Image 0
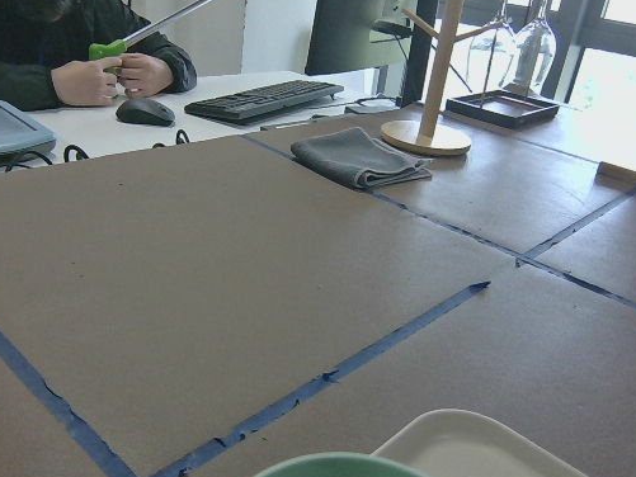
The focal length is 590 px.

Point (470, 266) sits 50.5 cm from the camera.
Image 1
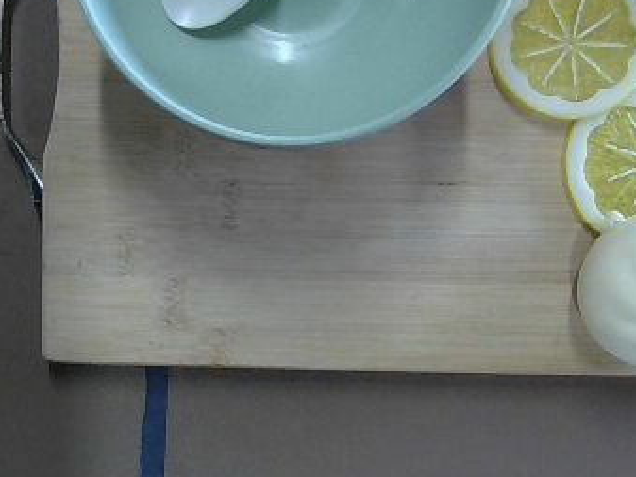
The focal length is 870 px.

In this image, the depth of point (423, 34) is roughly 28.8 cm.
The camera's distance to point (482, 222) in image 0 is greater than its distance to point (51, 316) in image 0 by 23.0 cm.
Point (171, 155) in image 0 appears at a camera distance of 66.7 cm.
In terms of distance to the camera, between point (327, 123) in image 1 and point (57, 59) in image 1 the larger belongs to point (57, 59) in image 1.
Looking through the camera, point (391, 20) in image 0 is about 115.5 cm away.
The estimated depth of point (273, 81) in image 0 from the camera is 155.5 cm.
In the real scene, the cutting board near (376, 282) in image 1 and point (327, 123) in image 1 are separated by 8.9 cm, point to point.
